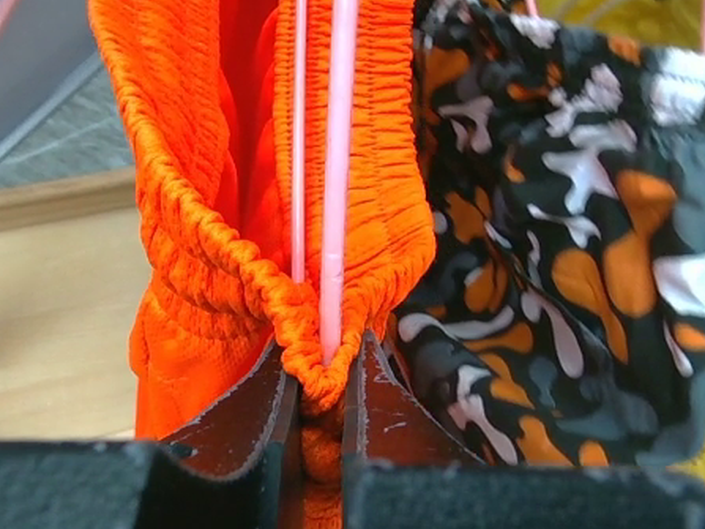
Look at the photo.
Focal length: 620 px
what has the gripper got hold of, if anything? an orange garment's elastic waistband
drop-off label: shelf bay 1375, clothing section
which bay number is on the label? bay 1375
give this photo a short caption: Gripper pinching orange stretchy fabric
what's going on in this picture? A gripper is pinching the gathered waistband of a bright orange garment, with a dark patterned piece of fabric hanging next to it.
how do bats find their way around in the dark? Most bats use echolocation, making high-pitched calls and listening for the echoes.
Estimate the distance from the camera to the camouflage shorts at [568, 248]. approx. 24.5 cm
How do pixel [163, 152] and pixel [677, 382] compare, which is closer to the camera? pixel [163, 152]
